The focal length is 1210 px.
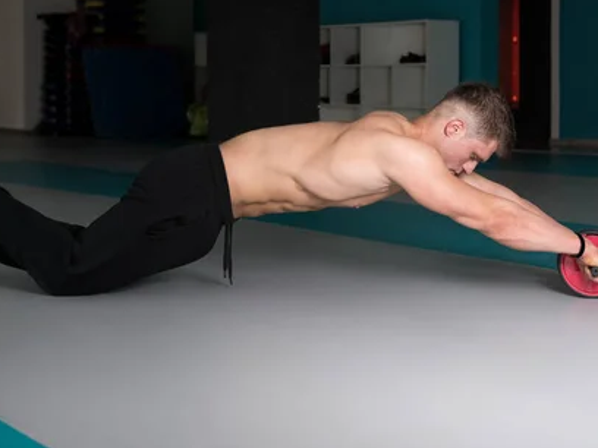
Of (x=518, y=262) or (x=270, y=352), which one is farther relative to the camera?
(x=518, y=262)

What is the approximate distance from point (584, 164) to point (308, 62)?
439 cm

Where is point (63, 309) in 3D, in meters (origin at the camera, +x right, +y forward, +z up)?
(-0.77, 3.97, -0.28)

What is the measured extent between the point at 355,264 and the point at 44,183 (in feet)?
14.7

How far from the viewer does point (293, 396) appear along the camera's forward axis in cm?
288

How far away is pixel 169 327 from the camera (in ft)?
12.1

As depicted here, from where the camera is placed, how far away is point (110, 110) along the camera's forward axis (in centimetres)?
1663

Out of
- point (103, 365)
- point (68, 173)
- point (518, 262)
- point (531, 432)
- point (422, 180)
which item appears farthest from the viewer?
point (68, 173)

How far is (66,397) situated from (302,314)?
1.20m

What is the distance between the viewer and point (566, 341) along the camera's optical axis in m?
3.46

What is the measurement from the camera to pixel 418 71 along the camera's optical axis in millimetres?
13124

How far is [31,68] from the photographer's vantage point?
722 inches

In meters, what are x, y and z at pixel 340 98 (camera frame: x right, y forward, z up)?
(0.50, 14.47, 1.50)

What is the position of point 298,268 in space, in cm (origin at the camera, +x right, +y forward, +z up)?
(0, 490, -18)

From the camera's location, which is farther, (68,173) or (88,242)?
(68,173)

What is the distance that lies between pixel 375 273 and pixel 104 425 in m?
2.26

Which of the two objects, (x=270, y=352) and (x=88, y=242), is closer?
(x=270, y=352)

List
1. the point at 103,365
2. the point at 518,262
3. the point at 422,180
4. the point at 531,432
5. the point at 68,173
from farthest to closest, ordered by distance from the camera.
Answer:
1. the point at 68,173
2. the point at 518,262
3. the point at 422,180
4. the point at 103,365
5. the point at 531,432

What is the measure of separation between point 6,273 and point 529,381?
2.47m

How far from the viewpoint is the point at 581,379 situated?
3026 millimetres

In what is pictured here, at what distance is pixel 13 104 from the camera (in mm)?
18935

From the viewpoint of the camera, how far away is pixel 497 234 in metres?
3.85

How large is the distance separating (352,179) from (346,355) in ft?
2.65
